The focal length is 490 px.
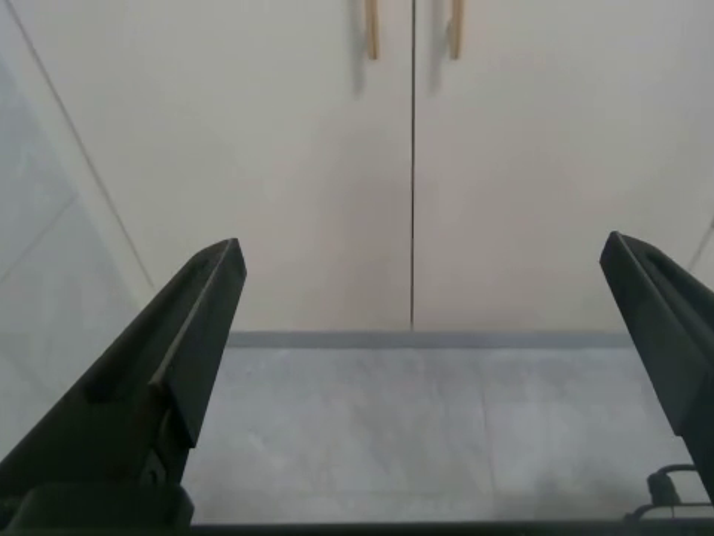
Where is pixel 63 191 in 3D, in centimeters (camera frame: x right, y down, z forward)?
(-34.9, -9.1, 59.8)

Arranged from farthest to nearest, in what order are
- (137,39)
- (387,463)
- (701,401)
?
(387,463)
(137,39)
(701,401)

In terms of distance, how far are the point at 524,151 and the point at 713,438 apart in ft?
1.59

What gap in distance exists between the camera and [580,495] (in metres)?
0.65

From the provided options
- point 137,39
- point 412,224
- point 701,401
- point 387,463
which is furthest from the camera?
point 387,463

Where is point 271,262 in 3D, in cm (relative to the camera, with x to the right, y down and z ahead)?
(-11.3, -0.7, 65.7)

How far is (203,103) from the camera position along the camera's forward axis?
511 mm

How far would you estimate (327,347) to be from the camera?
853 millimetres

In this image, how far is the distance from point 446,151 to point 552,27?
156mm

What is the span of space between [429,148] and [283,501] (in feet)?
1.71

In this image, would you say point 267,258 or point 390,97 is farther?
point 267,258

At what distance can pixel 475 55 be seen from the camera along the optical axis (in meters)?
0.46

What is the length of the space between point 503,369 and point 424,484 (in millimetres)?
236

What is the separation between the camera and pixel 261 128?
1.725ft

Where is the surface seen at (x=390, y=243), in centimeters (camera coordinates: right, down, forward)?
(4.4, -3.1, 62.3)

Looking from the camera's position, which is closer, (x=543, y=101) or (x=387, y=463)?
(x=543, y=101)

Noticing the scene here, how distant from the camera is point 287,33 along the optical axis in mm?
458

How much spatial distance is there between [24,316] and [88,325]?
96 mm

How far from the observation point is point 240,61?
1.573ft

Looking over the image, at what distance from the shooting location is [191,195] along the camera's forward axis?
590 mm

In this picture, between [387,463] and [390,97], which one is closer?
[390,97]

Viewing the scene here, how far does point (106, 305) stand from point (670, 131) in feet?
2.38

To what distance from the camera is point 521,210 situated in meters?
0.58
